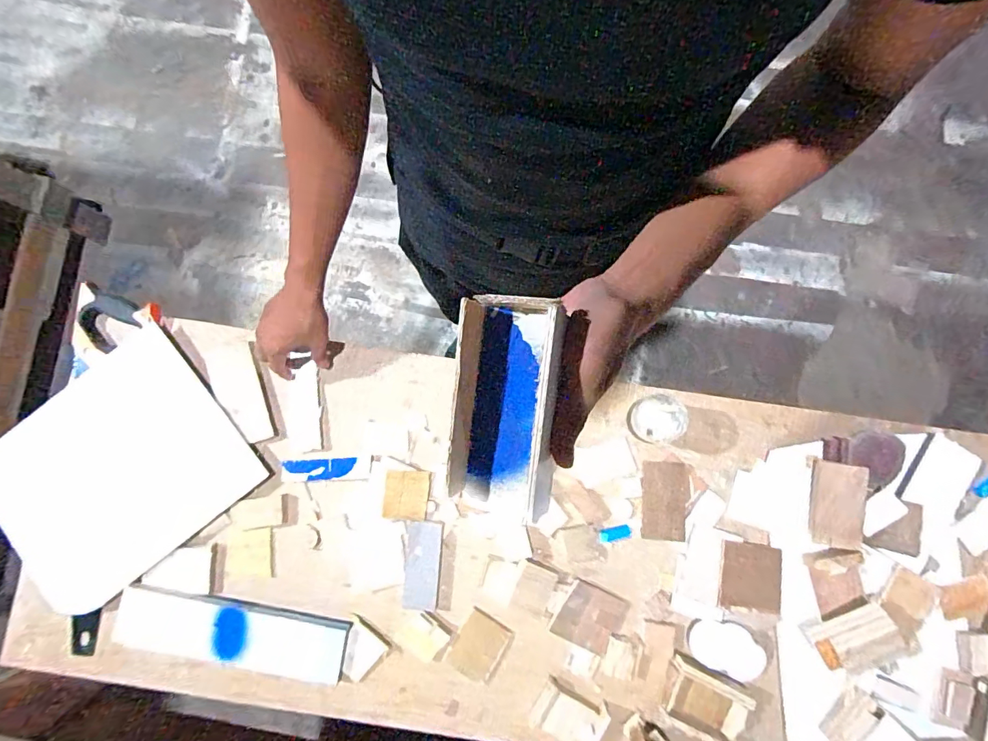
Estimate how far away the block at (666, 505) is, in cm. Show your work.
Edge pixels: (666, 460), (665, 540)
Real span ≈ 11.6 cm
Apparent span = sqrt((666 - 665)^2 + (540 - 460)^2) = 80 px
Focal length ≈ 460 px
Distance = focal length * real span / apparent span = 460 * 11.6 / 80 = 66.7 cm
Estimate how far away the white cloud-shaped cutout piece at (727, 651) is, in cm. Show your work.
Edge pixels: (687, 630), (766, 666)
Real span ≈ 11.9 cm
Apparent span = sqrt((766 - 687)^2 + (666 - 630)^2) = 87 px
Distance = focal length * real span / apparent span = 460 * 11.9 / 87 = 62.9 cm
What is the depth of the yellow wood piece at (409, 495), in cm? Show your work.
Edge pixels: (406, 470), (406, 520)
Real span ≈ 7.2 cm
Apparent span = 520 - 470 = 50 px
Distance = focal length * real span / apparent span = 460 * 7.2 / 50 = 66.2 cm
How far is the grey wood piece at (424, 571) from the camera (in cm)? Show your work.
Edge pixels: (425, 521), (420, 611)
Real span ≈ 12.8 cm
Apparent span = sqrt((425 - 420)^2 + (611 - 521)^2) = 90 px
Distance = focal length * real span / apparent span = 460 * 12.8 / 90 = 65.4 cm
